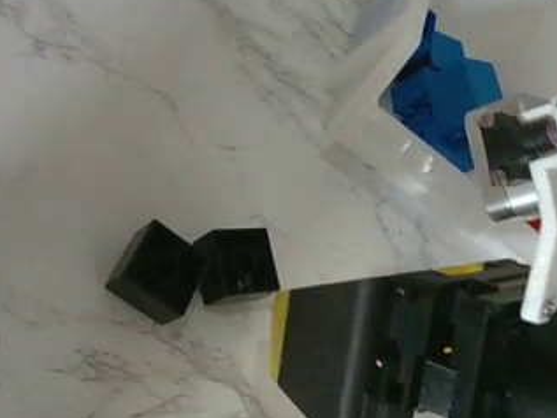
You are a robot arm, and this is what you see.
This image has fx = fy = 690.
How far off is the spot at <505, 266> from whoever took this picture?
Looks like 27.1 cm.
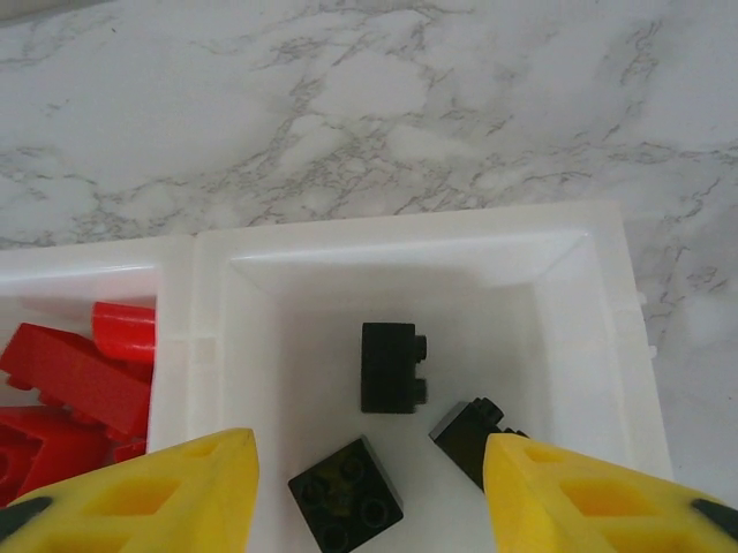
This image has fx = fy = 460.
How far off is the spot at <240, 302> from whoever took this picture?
Looks like 13.6 cm.
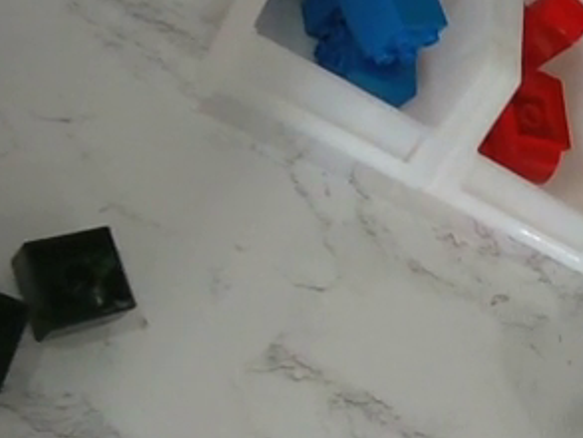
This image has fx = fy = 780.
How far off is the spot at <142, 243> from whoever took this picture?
Looks like 31.6 cm.
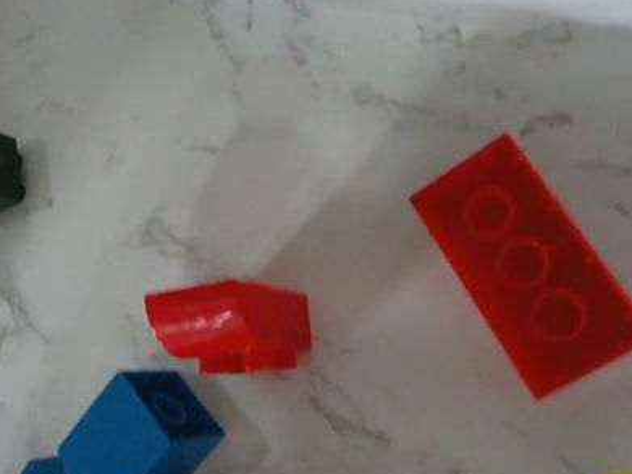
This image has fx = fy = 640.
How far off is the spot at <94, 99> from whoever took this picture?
Looks like 27.2 cm.
